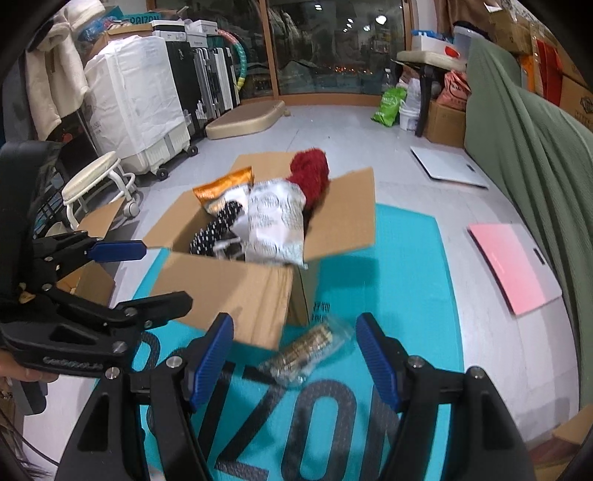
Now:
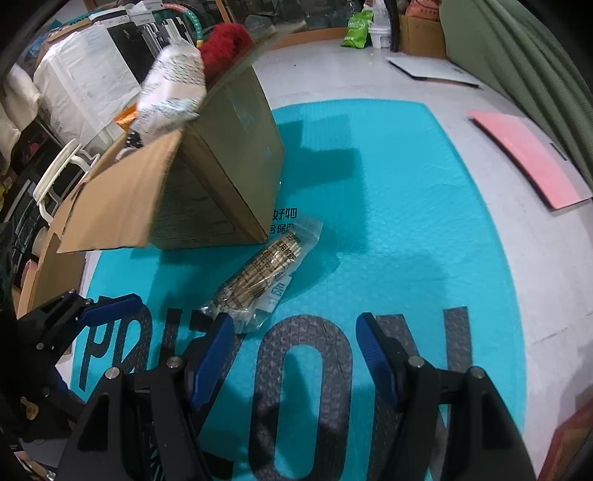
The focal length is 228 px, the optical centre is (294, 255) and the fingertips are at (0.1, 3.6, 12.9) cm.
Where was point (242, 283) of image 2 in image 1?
[293, 355]
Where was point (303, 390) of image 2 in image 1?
[323, 425]
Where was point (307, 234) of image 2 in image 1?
[337, 328]
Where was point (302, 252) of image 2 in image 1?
[333, 340]
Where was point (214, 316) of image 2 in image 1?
[269, 374]
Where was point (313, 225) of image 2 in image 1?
[344, 325]
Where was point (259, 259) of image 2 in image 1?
[305, 340]
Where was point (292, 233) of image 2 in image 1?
[327, 324]
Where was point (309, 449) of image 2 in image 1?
[322, 463]
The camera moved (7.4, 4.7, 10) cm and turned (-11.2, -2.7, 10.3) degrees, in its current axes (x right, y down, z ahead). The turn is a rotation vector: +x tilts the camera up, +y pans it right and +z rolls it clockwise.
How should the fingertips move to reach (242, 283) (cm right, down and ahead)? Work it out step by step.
Same point in image 1: (293, 355)
Lens distortion: small
With the camera's turn undone = (293, 355) rotated by (11.2, 2.7, -10.3) degrees = (316, 304)
Disparity in x = 316 − 242 = 74 px
Pixels from centre = 316 − 294 = 22 px
Depth = (focal length × move right − pixels from centre × move ahead) ÷ disparity = (228 × 7.4 − 22 × 10) ÷ 74 = (1687.2 − 220) ÷ 74 = 1467.2 ÷ 74 = 19.8 cm
Right of the camera ≈ -4.7 cm
Down from the camera ≈ 2.5 cm
Offset = (right, down, depth) − fingertips = (-4.7, 2.5, 19.8) − (0.1, 3.6, 12.9) = (-4.8, -1.1, 6.9) cm
Between the fingers? no
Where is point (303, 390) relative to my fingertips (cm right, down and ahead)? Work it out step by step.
Same point in image 1: (323, 425)
Lens distortion: too large to triangulate
Estimated depth ≈ 15.5 cm
Right of the camera ≈ 0.7 cm
Down from the camera ≈ 10.5 cm
Offset = (right, down, depth) − fingertips = (0.7, 10.5, 15.5) − (0.1, 3.6, 12.9) = (0.6, 6.9, 2.6) cm
Between the fingers? no
